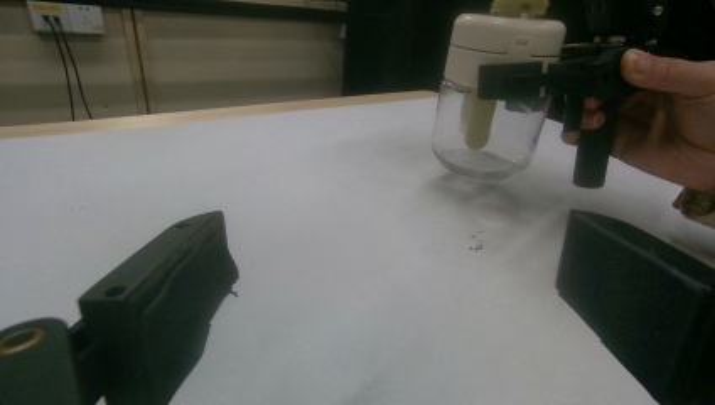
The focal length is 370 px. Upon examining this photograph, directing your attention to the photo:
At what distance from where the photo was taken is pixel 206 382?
0.154 meters

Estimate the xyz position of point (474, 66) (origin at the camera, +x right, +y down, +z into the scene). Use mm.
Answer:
(85, -98, 264)

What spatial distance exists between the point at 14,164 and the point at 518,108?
0.384m

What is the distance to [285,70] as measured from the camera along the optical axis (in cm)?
166.6

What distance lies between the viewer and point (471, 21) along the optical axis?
259 mm

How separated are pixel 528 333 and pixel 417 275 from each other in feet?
0.226

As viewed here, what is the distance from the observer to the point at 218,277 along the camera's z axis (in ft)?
0.284

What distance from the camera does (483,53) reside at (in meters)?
0.259

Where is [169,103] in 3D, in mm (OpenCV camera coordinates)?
(-736, -387, 1424)

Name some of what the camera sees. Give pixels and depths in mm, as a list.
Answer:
- jar [479,125]: 275 mm

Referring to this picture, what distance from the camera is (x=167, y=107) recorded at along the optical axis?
1425 millimetres

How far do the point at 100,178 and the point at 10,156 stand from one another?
0.263ft

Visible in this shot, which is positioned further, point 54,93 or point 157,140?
point 54,93

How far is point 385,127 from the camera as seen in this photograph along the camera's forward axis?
18.05 inches

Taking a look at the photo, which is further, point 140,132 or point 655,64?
point 140,132

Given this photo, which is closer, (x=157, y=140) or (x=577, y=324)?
(x=577, y=324)

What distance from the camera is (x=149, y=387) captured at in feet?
0.204

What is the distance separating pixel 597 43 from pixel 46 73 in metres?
1.467
